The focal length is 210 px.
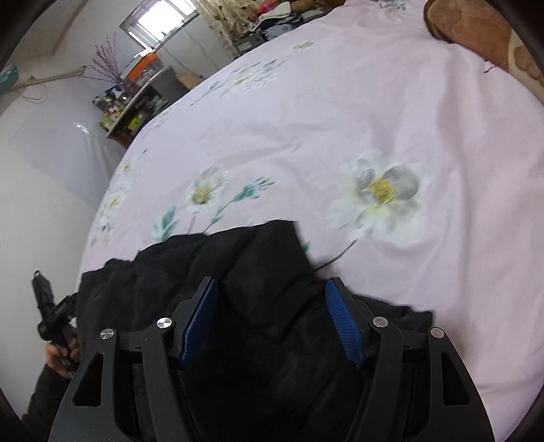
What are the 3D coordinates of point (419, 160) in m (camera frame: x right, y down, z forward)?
(0.147, -0.067, 0.163)

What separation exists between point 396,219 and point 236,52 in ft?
5.398

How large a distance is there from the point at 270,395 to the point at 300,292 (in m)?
0.073

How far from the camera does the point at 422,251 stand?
0.135m

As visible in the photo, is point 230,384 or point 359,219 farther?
point 359,219

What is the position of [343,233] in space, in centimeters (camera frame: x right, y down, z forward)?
(6.6, 0.4, 18.4)

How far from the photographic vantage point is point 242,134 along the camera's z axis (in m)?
0.347

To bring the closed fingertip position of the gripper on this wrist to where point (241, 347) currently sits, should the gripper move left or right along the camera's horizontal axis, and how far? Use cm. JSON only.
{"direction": "left", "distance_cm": 1.9}

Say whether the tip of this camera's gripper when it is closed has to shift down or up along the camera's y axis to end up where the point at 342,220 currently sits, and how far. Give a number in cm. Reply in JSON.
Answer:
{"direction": "up", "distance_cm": 4.5}

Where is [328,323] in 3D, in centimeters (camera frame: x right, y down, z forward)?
(3.5, 5.8, 11.7)

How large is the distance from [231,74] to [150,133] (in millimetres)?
485

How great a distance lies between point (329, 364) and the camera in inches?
4.00

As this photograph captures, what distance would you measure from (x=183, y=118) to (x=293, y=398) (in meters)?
0.762

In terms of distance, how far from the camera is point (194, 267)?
15.2cm

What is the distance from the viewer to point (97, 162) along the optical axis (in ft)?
3.905

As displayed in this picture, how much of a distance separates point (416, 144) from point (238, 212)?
0.229 meters

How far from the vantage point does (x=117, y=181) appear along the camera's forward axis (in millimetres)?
675

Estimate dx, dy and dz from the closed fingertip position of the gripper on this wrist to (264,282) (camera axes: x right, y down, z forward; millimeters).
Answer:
(-5, -3, -1)

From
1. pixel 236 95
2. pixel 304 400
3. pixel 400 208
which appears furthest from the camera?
pixel 236 95

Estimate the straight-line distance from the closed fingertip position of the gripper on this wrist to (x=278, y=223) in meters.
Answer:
0.044

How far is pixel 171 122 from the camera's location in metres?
0.680

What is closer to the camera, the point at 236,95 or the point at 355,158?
the point at 355,158

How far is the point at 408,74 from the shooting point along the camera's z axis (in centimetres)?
20.8

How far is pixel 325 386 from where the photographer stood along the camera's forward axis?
0.094 metres

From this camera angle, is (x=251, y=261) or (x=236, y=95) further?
(x=236, y=95)

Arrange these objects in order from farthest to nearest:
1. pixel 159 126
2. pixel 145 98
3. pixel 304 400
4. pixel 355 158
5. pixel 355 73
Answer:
pixel 145 98 > pixel 159 126 > pixel 355 73 > pixel 355 158 > pixel 304 400
